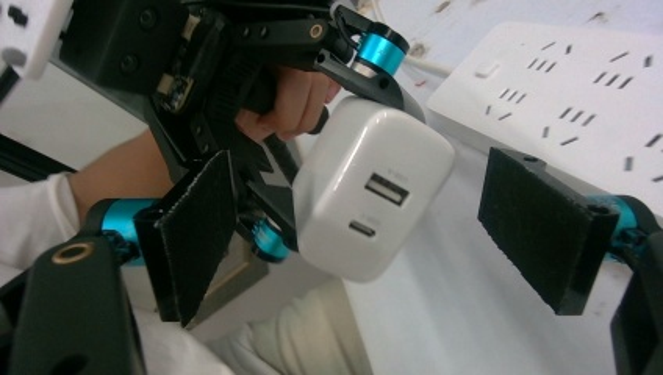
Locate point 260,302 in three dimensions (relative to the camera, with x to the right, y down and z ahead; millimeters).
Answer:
(-289, 472, 1388)

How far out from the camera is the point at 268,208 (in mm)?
128

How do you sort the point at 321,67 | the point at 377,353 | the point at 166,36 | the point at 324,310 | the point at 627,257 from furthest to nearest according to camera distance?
the point at 324,310 → the point at 377,353 → the point at 166,36 → the point at 321,67 → the point at 627,257

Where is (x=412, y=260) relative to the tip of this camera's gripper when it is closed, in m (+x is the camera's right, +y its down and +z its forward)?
(0.046, 0.043, 0.120)

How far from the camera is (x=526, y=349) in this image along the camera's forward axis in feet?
0.541

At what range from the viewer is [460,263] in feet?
0.684

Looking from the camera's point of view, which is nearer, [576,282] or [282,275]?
[576,282]

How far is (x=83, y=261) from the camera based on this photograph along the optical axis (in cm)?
6.4

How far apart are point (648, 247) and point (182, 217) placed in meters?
0.099

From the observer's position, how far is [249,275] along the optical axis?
1.535 meters

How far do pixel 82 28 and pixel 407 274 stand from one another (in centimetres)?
21.4

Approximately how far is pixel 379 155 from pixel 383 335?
16.7 cm

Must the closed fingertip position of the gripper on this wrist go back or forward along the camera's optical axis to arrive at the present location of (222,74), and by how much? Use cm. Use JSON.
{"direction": "forward", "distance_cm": 4.2}

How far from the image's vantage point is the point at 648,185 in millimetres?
143

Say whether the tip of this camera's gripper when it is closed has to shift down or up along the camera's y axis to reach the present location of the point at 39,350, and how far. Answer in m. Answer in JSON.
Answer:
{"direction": "down", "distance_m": 0.017}

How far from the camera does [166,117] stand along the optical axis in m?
0.160

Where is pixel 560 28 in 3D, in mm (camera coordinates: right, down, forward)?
(146, -100, 214)

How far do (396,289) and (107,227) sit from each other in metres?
0.188

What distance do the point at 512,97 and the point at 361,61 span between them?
0.463 ft

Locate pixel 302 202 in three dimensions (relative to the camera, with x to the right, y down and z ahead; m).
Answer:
(-0.009, 0.005, 0.105)

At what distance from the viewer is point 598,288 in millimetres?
159

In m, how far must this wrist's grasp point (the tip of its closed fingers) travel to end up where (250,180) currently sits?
0.051

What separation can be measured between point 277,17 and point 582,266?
134mm

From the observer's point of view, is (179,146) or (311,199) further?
(179,146)

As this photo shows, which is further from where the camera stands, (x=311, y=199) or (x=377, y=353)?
(x=377, y=353)

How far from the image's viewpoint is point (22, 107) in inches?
54.01

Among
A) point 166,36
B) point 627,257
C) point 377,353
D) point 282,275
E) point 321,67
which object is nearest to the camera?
point 627,257
